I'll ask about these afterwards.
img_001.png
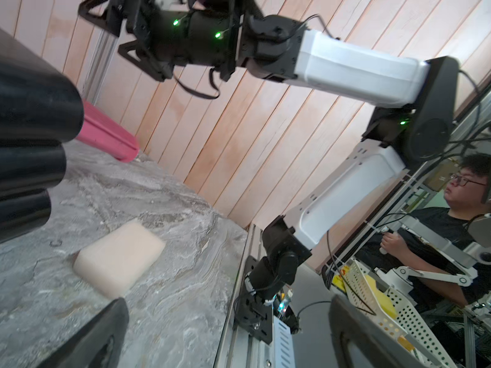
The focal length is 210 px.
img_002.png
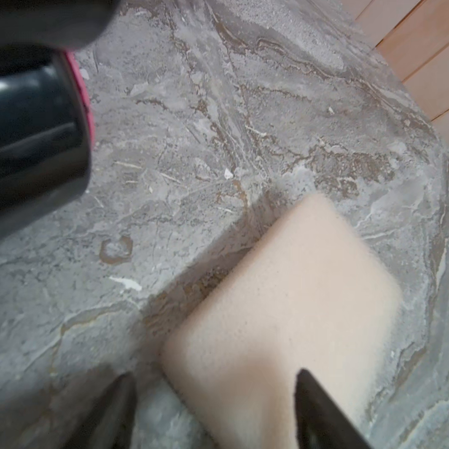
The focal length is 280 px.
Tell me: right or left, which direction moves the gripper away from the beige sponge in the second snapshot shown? left
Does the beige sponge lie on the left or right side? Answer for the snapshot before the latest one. left
